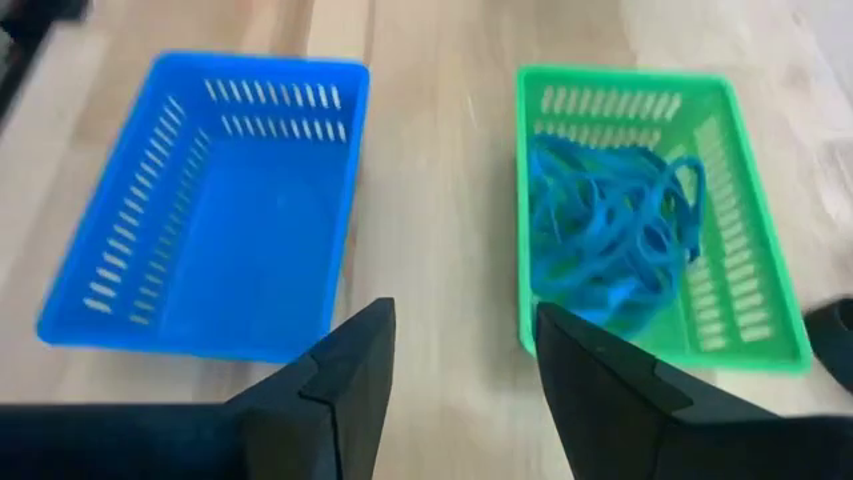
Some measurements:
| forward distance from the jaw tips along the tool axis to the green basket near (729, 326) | 7.8 cm |
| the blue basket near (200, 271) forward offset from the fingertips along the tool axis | 11.6 cm |
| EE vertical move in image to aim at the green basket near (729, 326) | Down |
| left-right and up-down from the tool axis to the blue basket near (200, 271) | 13.4 cm left and 4.2 cm down |
